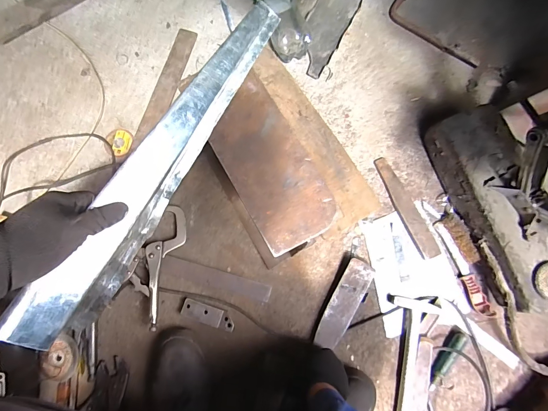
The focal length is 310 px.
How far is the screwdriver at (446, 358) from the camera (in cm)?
63.5
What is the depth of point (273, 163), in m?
0.47
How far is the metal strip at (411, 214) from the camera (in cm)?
70.1
